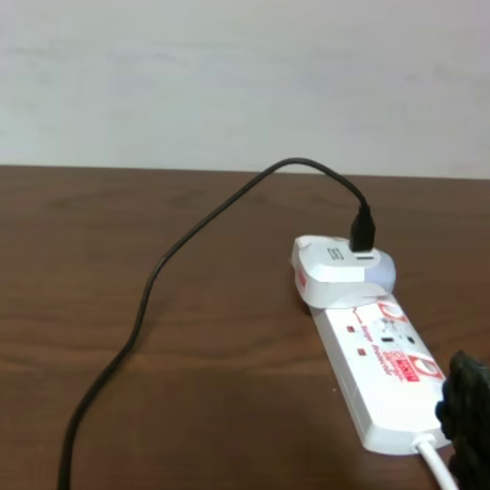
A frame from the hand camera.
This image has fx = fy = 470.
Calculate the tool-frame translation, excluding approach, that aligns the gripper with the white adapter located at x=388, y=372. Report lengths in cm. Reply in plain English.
Aligning the claw with the white adapter located at x=388, y=372 in the gripper's own frame takes 12.0 cm to the right and 12.6 cm down.

